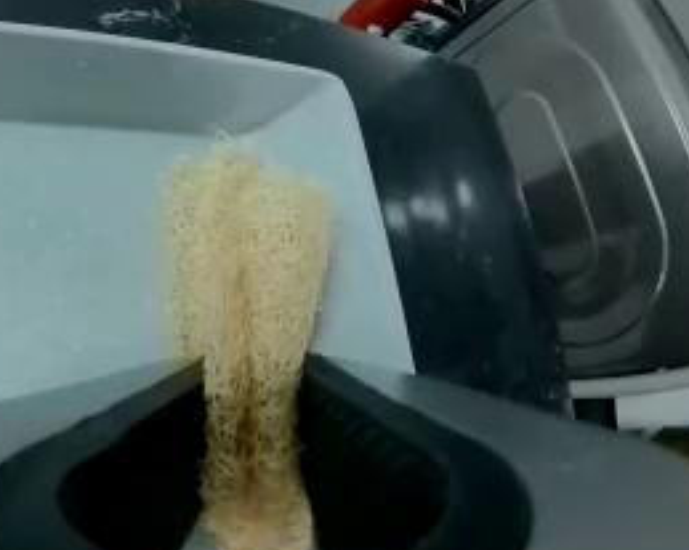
The loofah at pixel (246, 240) and the point at (113, 349): distance? Reply in plain English.

Somewhere around 5.3 cm.

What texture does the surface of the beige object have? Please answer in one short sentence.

It has a rough, fibrous, net-like texture.

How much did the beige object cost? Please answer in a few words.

The photo cannot show that.

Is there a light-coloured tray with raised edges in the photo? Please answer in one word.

Yes

Which is more close to camera, the loofah at pixel (246, 240) or the point at (360, 240)? Reply in plain English.

The loofah at pixel (246, 240), I think.

